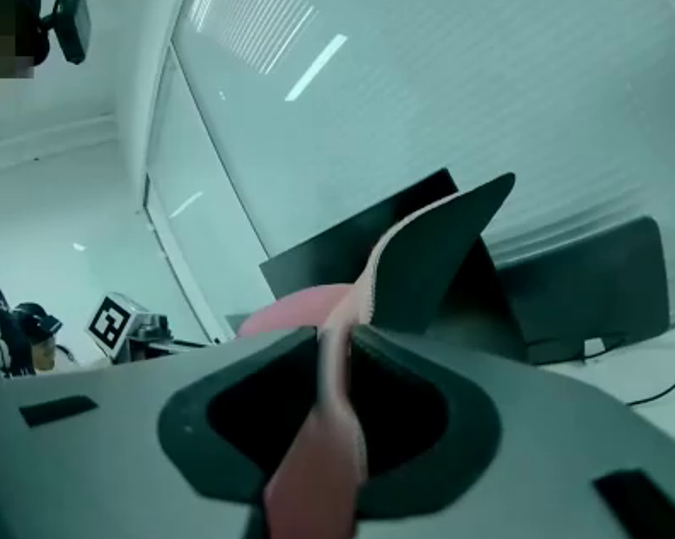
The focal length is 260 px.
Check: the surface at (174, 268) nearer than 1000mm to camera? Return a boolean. false
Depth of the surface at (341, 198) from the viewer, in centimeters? Around 64.9cm.
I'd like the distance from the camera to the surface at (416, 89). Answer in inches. About 15.7in from the camera.
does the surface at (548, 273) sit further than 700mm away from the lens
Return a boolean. false
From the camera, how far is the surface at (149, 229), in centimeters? 253.4cm.
